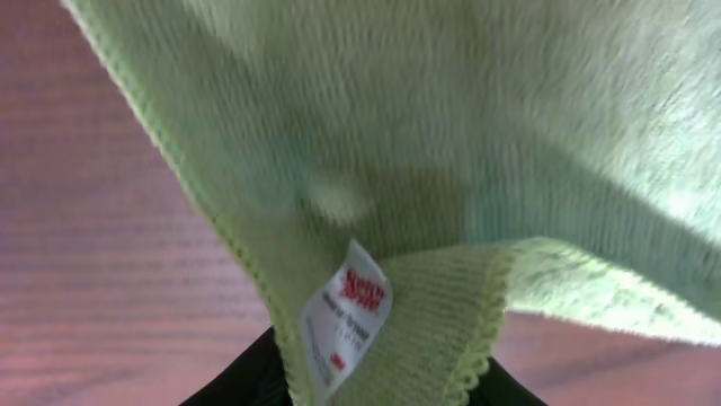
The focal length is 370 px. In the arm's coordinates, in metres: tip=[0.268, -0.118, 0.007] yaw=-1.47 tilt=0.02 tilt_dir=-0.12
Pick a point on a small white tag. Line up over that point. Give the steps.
Small white tag: at (346, 310)
Going straight down, the gripper lands at: (360, 332)
Offset right in the image ≈ -0.004 m
Offset up in the image ≈ 0.010 m
Image right, in the arm's axes = (cos(yaw), sin(yaw)) = (cos(-1.47), sin(-1.47)) = (0.101, -0.995)
Image up, in the arm's axes = (-sin(yaw), cos(yaw)) = (0.995, 0.101)
Move = offset right · image right + offset up · image up = -0.004 · (0.101, -0.995) + 0.010 · (0.995, 0.101) = (0.010, 0.005) m
New position = tip + move = (0.268, -0.118) + (0.010, 0.005) = (0.278, -0.113) m
Distance to move = √(0.010² + 0.005²) = 0.011 m
Already lined up (within 0.02 m)? 0.011 < 0.02, so yes
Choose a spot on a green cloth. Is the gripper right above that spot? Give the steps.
Green cloth: at (442, 130)
Going straight down, the gripper lands at: (360, 332)
Offset right in the image ≈ 0.018 m
Offset up in the image ≈ 0.050 m
Image right, in the arm's axes = (cos(yaw), sin(yaw)) = (cos(-1.47), sin(-1.47)) = (0.101, -0.995)
Image up, in the arm's axes = (-sin(yaw), cos(yaw)) = (0.995, 0.101)
Move = offset right · image right + offset up · image up = 0.018 · (0.101, -0.995) + 0.050 · (0.995, 0.101) = (0.052, -0.013) m
New position = tip + move = (0.268, -0.118) + (0.052, -0.013) = (0.320, -0.131) m
Distance to move = √(0.052² + (-0.013)²) = 0.054 m
Lined up (within 0.02 m)? 0.054 ≥ 0.02, so no
